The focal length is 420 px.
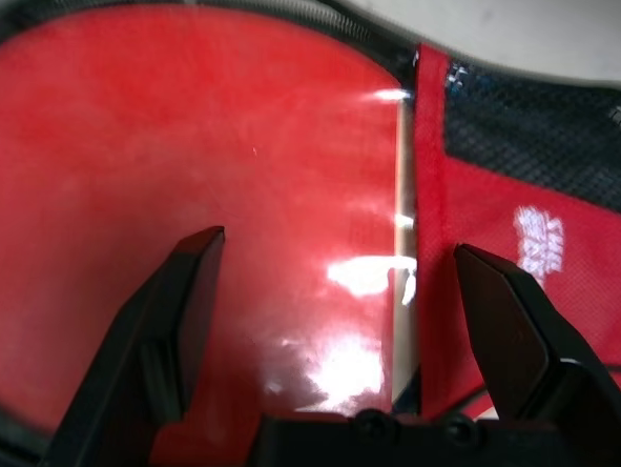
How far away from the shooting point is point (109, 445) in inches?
2.53

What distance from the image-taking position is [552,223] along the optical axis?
16.1 centimetres

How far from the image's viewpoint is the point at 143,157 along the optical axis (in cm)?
15.3

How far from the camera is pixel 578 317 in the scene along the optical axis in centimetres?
15.9

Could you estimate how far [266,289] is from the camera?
149 millimetres

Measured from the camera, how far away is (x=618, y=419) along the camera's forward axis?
0.232 feet

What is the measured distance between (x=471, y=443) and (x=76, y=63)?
17.3 cm

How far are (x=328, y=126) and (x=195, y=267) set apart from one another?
9.2 centimetres

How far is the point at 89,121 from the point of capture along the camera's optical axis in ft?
0.500

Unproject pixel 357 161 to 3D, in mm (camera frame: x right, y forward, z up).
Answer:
(19, 166, 29)

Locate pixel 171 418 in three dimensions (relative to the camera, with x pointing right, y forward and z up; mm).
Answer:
(-29, 88, -39)

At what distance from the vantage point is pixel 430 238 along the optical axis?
5.83 inches

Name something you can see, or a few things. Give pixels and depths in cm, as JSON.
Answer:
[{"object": "case", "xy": [179, 164], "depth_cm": 15.5}]

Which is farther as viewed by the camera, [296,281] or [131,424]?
[296,281]

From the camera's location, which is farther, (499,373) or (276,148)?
(276,148)

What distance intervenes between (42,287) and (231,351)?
0.065m

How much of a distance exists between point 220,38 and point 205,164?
0.053m

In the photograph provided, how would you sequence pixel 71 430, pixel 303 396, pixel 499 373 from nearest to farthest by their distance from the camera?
pixel 71 430, pixel 499 373, pixel 303 396
